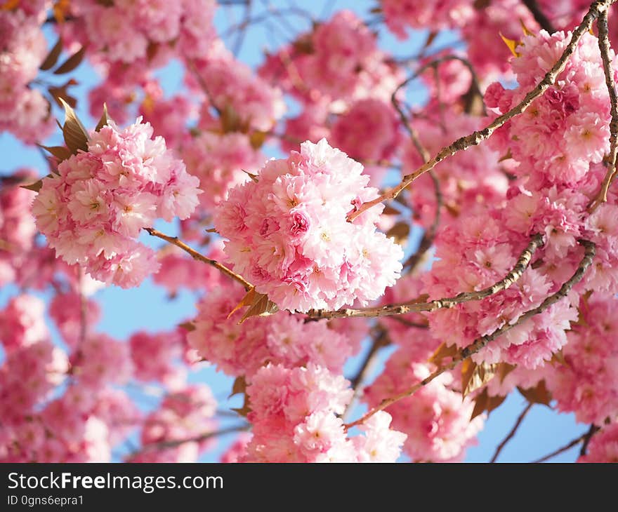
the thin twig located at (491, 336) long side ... 20.9 cm
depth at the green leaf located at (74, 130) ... 70.8 cm
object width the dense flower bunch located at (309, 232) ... 10.8 cm
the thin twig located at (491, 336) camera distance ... 71.6 cm
